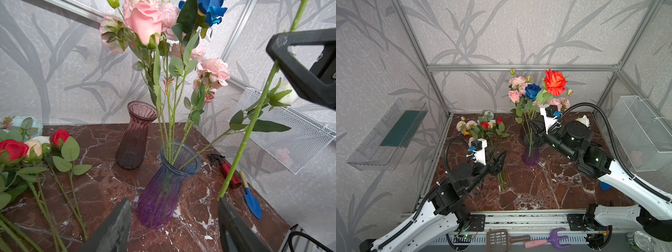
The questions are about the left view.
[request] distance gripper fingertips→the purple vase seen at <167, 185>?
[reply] About 24.6 cm.
